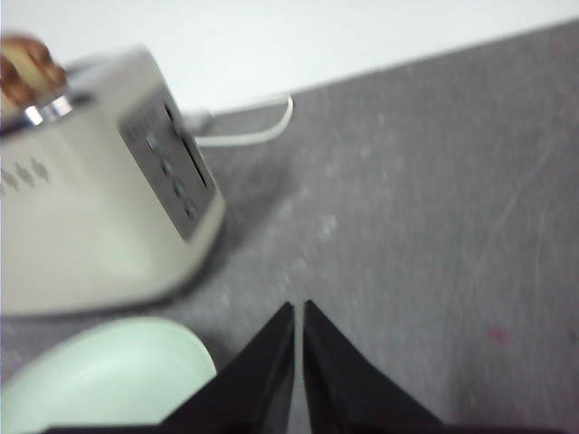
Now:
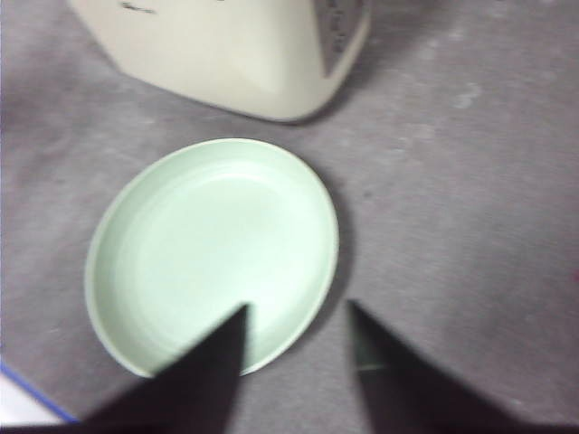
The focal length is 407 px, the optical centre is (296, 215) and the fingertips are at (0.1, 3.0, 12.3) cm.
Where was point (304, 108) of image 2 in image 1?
[172, 276]
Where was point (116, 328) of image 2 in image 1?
out of view
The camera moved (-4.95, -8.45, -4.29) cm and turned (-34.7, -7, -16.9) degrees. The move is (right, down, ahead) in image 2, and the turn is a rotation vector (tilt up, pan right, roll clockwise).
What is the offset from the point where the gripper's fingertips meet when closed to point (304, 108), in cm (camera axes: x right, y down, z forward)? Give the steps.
Same point in image 1: (172, 276)
Lens distortion: small
Corrected for the turn = (172, 276) rotated by (34.7, 7, 16.9) degrees = (239, -17)
Shift in y = -17 − 108 = -125 px
Pixels from centre = -17 − 215 = -232 px
Depth = (focal length × move down − pixels from centre × move ahead) ÷ shift = (407 × (-8.45) − (-232) × (-4.29)) ÷ (-125) = (-3439.15 − 995.28) ÷ (-125) = -4434.43 ÷ (-125) = 35.5 cm
Right of the camera = (x − centre x) × depth ÷ focal length = (304 − 296) × 35.5 ÷ 407 = 0.7 cm
Down from the camera = (y − centre y) × depth ÷ focal length = (108 − 215) × 35.5 ÷ 407 = -9.3 cm
Offset = (right, down, depth) − fingertips = (0.7, -9.3, 35.5) − (0.1, 3.0, 12.3) = (0.6, -12.3, 23.2) cm
Between the fingers? no
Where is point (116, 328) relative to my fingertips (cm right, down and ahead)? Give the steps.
Same point in image 1: out of view, so can't triangulate
Estimated depth ≈ 31.2 cm
Right of the camera = (x − centre x) × depth ÷ focal length = (116 − 296) × 31.2 ÷ 407 = -13.8 cm
Down from the camera = (y − centre y) × depth ÷ focal length = (328 − 215) × 31.2 ÷ 407 = 8.7 cm
Offset = (right, down, depth) − fingertips = (-13.8, 8.7, 31.2) − (0.1, 3.0, 12.3) = (-13.9, 5.7, 18.9) cm
Between the fingers? no
